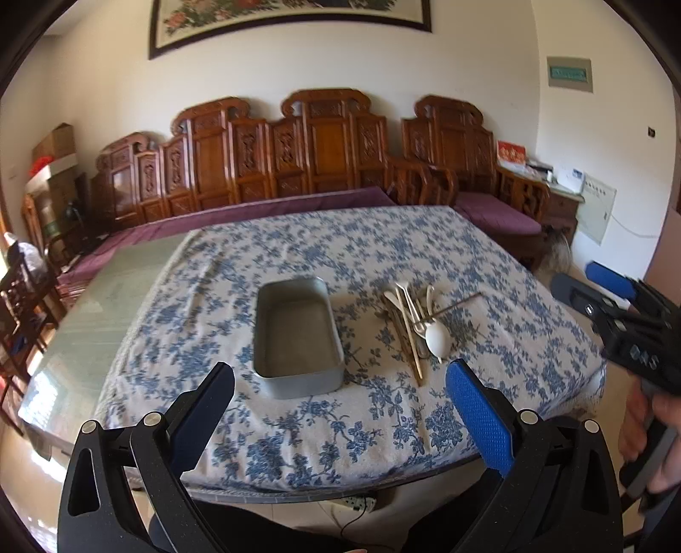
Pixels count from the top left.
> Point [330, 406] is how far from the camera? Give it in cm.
It's roughly 32.3cm from the lens.
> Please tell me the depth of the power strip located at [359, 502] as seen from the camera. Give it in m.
It's 0.549m away.
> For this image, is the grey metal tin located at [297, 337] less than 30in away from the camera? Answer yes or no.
Yes.
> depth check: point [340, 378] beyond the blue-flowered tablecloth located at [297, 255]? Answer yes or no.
No.
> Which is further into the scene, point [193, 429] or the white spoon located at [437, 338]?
The white spoon located at [437, 338] lies farther out.
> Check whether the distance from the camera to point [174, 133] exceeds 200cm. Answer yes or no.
No.
